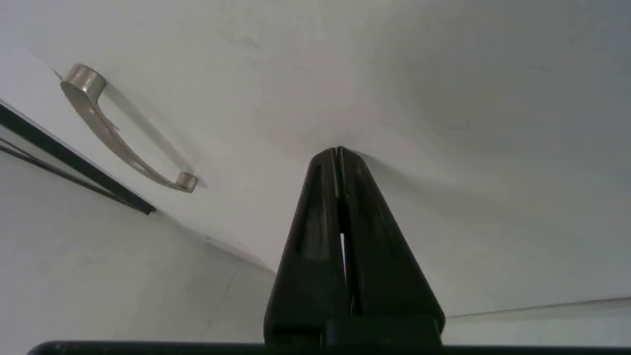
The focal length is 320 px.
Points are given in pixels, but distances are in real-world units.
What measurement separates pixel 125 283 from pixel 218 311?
1.034ft

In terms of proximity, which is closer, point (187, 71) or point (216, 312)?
point (187, 71)

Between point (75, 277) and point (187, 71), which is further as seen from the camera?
point (75, 277)

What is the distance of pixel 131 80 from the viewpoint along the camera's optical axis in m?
0.220

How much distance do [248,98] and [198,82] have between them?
34 mm

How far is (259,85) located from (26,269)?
1.275 meters

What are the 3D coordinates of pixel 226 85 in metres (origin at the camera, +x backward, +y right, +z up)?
(-0.185, -0.051, 0.053)

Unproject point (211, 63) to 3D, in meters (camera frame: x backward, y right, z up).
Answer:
(-0.172, -0.055, 0.061)

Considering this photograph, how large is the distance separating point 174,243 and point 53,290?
386 millimetres

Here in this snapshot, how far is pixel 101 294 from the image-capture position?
970mm

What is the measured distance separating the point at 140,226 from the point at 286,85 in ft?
3.470

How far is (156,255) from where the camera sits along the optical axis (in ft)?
3.337

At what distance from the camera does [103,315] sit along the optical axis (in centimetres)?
94.2

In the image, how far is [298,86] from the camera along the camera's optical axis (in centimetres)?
15.9

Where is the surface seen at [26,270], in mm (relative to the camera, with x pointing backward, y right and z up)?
(-1017, -917, -299)

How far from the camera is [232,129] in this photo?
0.229 metres

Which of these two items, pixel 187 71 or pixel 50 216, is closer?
pixel 187 71

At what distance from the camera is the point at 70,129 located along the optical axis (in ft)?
1.220

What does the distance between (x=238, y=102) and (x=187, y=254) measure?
3.059ft

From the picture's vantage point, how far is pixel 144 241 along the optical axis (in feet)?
3.381

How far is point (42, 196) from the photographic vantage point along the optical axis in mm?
1122
